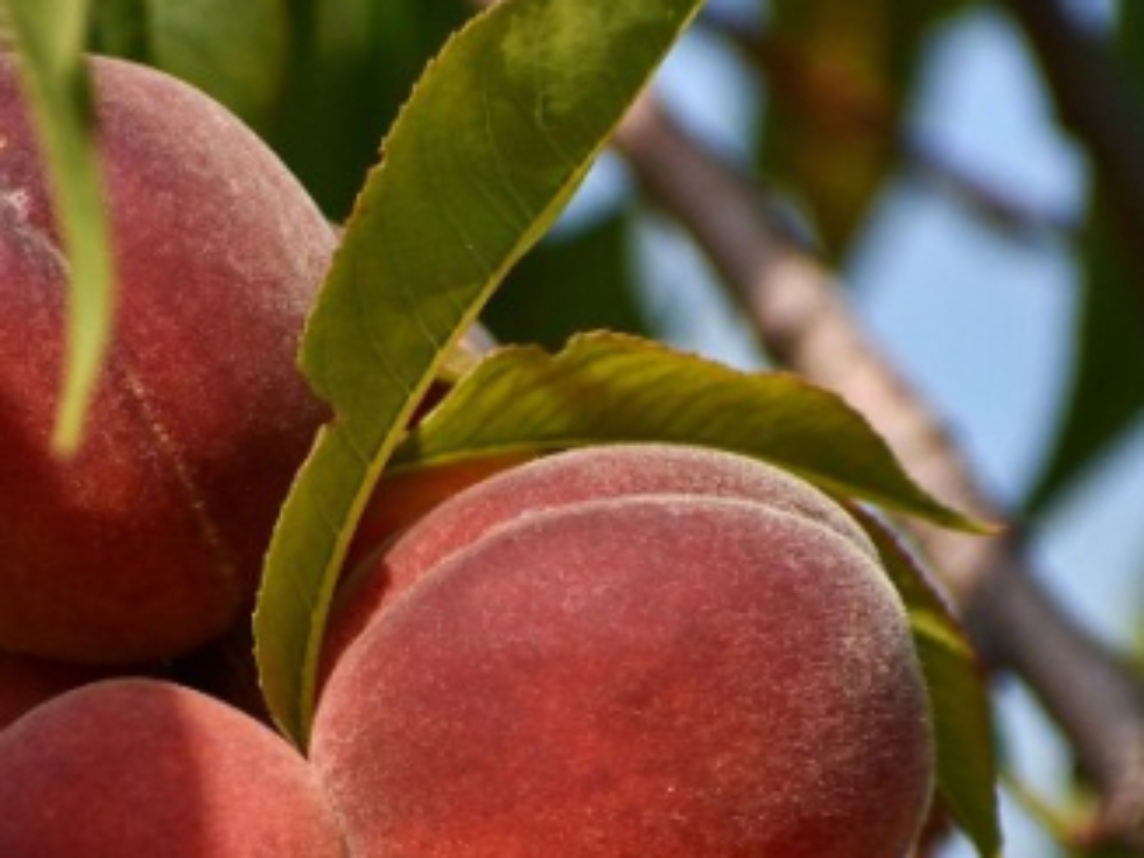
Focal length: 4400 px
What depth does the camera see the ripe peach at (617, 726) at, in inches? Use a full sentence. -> Relative to the camera, the ripe peach at (617, 726) sits at a depth of 19.0 inches.
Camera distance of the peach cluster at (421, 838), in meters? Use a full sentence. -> The range from the camera to the peach cluster at (421, 838) is 0.488 meters.
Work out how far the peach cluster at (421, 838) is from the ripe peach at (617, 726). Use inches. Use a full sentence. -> The Euclidean distance from the peach cluster at (421, 838) to the ripe peach at (617, 726) measures 1.0 inches.
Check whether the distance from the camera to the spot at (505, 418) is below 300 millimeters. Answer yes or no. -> No.
